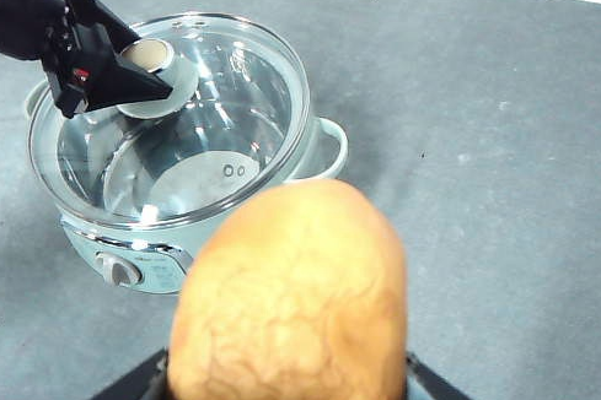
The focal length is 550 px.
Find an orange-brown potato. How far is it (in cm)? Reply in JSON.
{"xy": [286, 361], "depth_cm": 9.5}
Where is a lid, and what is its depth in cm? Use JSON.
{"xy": [117, 168], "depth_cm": 54.8}
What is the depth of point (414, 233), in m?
0.527
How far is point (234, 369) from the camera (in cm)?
9.6
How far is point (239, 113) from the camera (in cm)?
54.2
